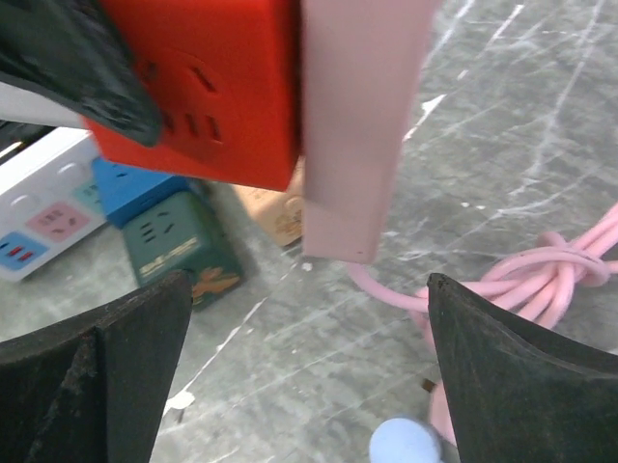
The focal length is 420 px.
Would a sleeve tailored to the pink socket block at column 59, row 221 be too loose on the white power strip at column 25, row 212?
no
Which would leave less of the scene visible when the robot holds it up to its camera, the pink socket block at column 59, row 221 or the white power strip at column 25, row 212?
the white power strip
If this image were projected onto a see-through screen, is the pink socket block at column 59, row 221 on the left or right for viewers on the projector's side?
left
